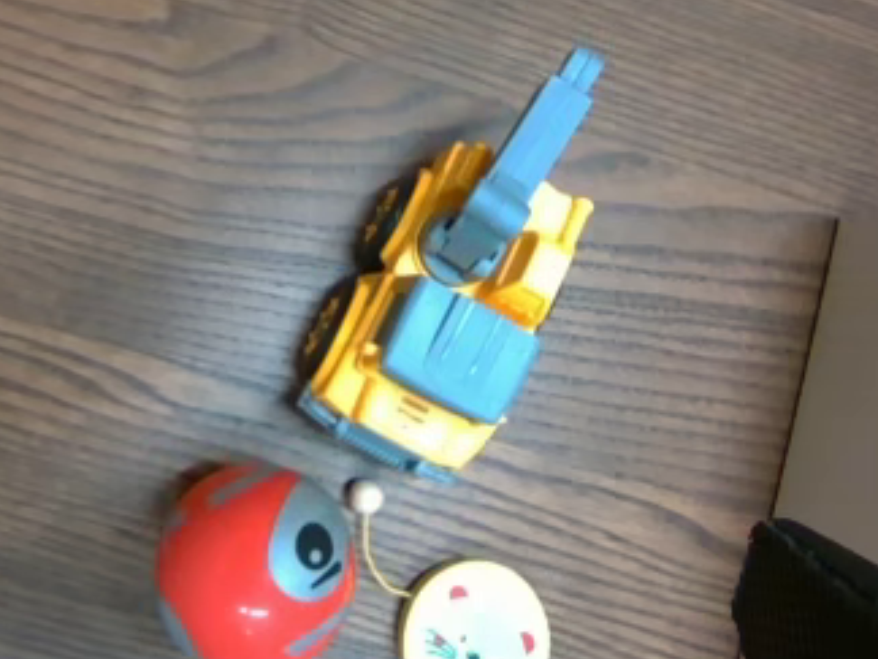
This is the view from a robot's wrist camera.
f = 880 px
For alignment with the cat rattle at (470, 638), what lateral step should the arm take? right: 2.0 inches
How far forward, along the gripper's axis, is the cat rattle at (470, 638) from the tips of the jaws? 5.0 inches
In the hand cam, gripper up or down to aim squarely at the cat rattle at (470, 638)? down
